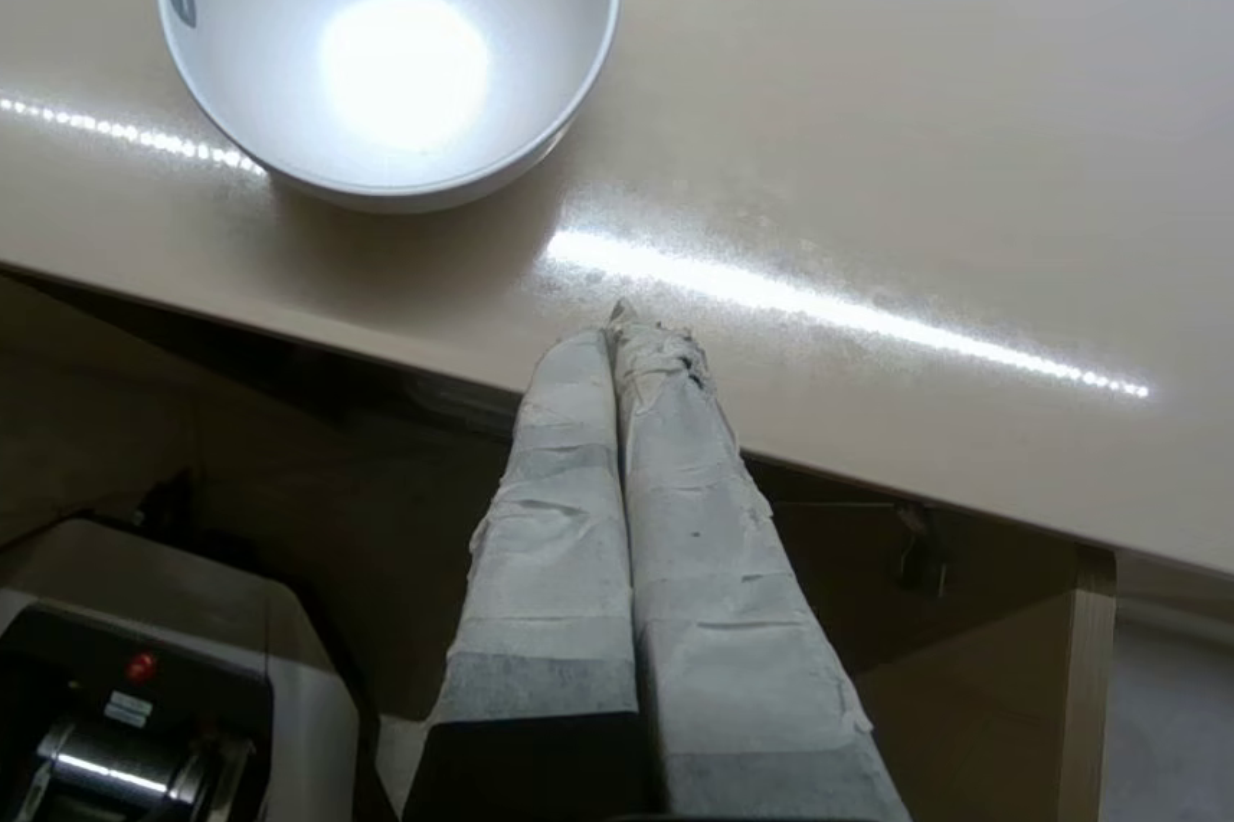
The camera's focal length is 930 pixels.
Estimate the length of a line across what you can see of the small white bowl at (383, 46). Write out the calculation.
Physical span ≈ 11.0 cm
Edge pixels: (169, 46), (609, 46)
Span in pixels = 609 - 169 = 440 px
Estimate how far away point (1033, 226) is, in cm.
30.1
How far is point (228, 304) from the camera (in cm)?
28.5
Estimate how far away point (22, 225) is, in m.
0.284
